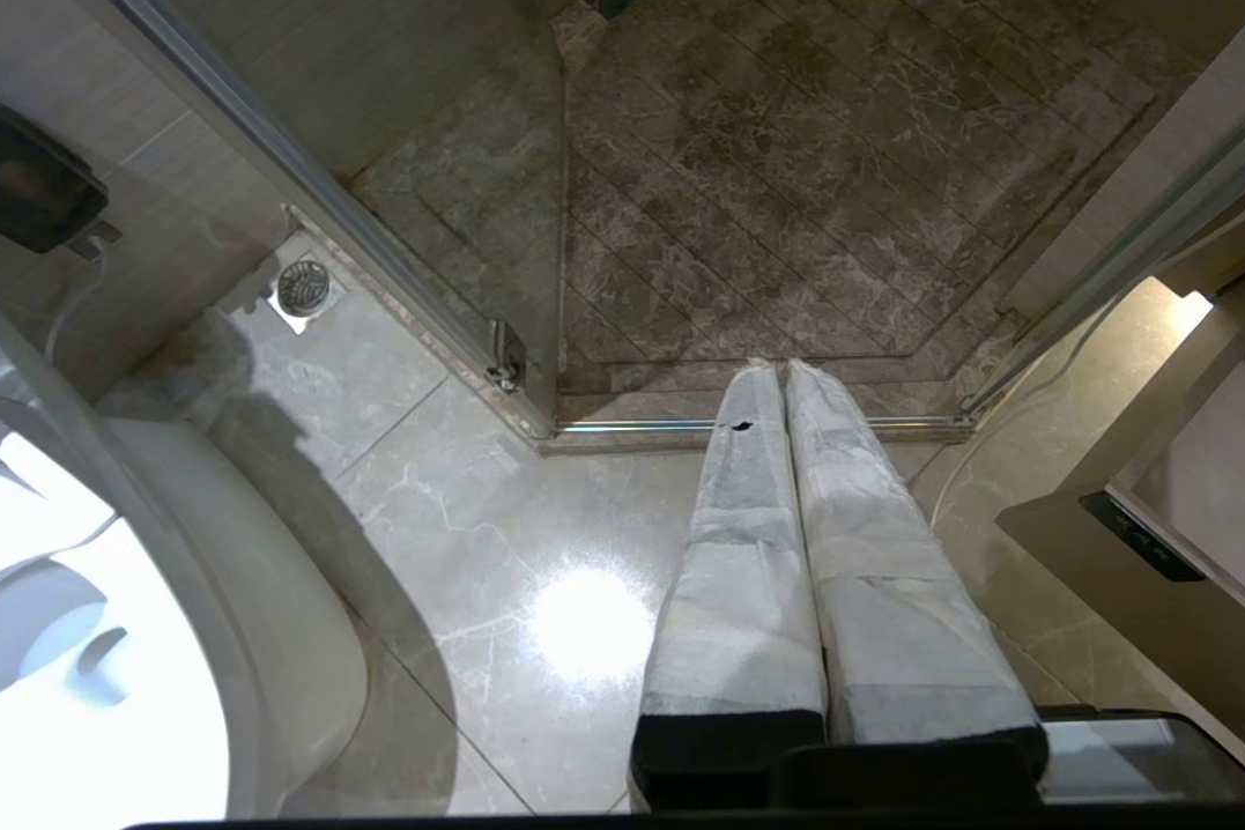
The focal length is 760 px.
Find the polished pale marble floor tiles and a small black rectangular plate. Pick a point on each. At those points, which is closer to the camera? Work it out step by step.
Polished pale marble floor tiles: at (530, 576), depth ~ 101.1 cm
Small black rectangular plate: at (1142, 539), depth ~ 58.6 cm
Comparison: 58.6 < 101.1
Answer: small black rectangular plate
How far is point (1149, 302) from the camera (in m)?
1.09
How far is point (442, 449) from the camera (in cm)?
105.3
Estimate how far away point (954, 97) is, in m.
1.16
